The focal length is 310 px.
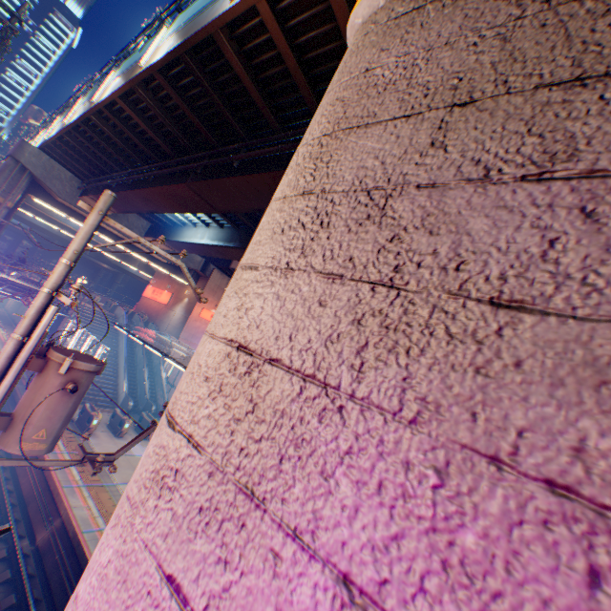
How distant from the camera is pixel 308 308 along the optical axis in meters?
1.18

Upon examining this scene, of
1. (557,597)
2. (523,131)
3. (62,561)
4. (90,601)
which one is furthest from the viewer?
(62,561)

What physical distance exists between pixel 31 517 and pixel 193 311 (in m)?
21.4

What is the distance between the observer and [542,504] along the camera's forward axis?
0.63 metres

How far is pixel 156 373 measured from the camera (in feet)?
100

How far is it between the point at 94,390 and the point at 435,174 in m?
29.4

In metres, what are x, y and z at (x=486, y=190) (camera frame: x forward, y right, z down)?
(0.98, 0.58, -0.37)

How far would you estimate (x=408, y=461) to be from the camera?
79 centimetres

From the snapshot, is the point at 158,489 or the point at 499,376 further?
the point at 158,489

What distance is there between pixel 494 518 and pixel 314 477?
454 millimetres

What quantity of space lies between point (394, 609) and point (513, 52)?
1.80 meters

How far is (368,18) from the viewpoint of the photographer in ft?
6.34

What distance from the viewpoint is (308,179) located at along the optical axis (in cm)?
153

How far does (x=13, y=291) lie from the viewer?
2672cm

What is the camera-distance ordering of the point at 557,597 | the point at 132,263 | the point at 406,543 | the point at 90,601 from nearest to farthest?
the point at 557,597 → the point at 406,543 → the point at 90,601 → the point at 132,263

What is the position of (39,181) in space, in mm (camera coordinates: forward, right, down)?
(22453, -19541, -9086)

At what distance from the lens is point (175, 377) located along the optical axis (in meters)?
32.3

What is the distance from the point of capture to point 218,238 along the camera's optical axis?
20.7 meters

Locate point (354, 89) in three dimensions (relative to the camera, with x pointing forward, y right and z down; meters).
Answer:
(1.64, 0.26, -1.16)

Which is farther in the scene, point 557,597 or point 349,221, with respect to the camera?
point 349,221

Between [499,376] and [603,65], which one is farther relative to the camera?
[603,65]

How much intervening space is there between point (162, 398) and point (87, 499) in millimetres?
15795

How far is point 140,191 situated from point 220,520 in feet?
63.0
